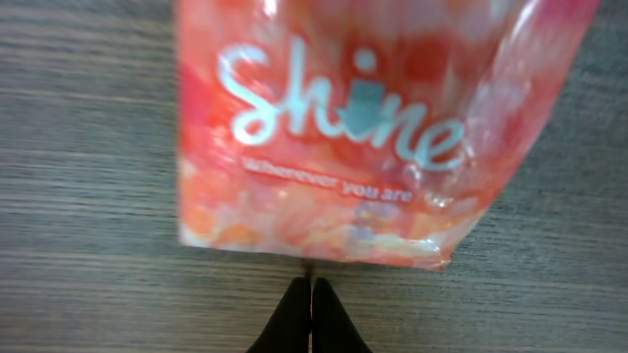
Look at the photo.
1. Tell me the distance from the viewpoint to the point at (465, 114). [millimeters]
62 millimeters
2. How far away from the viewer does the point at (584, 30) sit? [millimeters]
66 millimeters
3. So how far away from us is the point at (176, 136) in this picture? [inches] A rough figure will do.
3 inches
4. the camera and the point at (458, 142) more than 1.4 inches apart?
yes
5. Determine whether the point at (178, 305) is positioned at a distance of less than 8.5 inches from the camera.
yes
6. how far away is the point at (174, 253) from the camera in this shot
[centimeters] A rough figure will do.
9 centimeters
